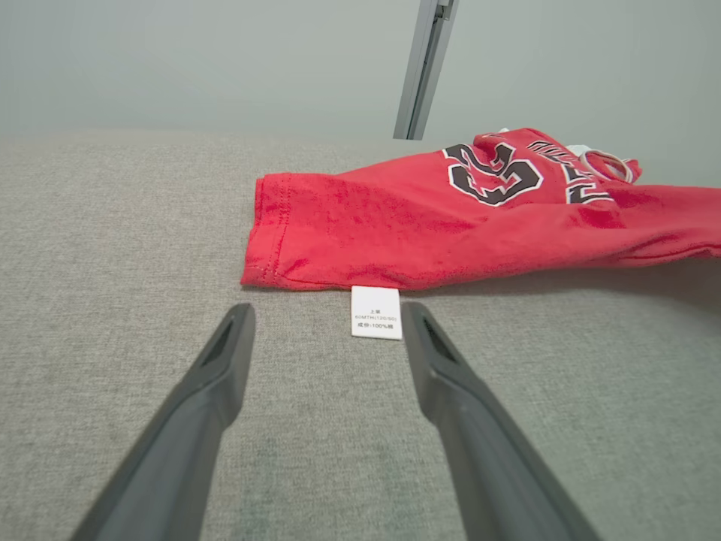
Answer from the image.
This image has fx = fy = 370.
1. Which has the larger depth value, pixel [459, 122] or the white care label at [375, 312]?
pixel [459, 122]
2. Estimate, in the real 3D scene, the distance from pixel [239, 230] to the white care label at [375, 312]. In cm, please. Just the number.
10.7
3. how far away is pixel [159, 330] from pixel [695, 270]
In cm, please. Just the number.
36.4
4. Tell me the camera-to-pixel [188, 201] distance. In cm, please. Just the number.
25.6
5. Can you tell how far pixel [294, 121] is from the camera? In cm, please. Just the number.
67.8
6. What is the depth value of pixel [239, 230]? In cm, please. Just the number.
23.7
